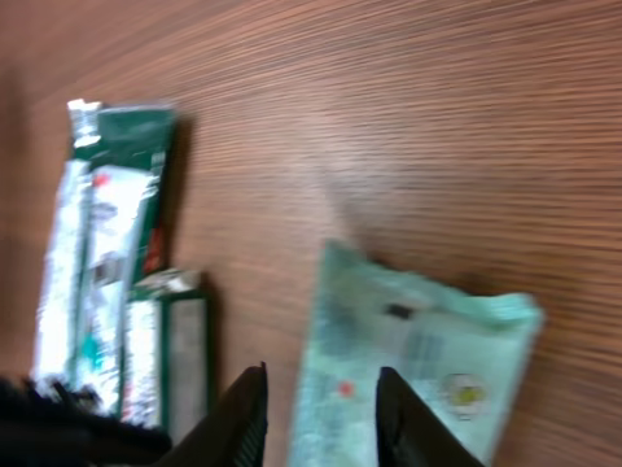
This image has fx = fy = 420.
depth reading for the point at (297, 308) (millimetres) ... 191
true distance the point at (481, 53) to the point at (16, 192) (millimetres) ... 459
the point at (485, 59) depth from viewpoint (millimetres) ... 146
